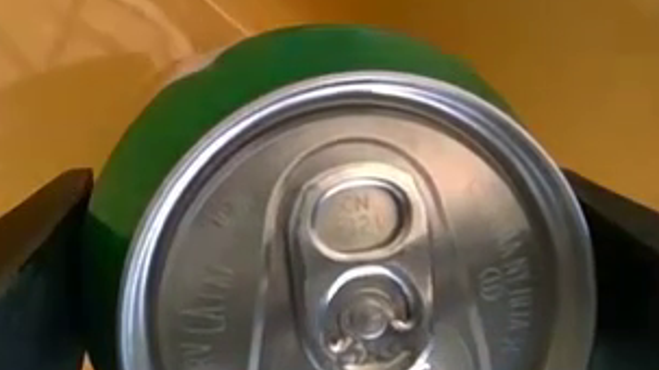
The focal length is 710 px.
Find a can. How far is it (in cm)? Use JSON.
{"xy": [342, 290], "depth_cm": 8.4}
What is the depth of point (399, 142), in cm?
8.5
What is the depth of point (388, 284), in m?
0.09
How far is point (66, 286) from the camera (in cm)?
9.3
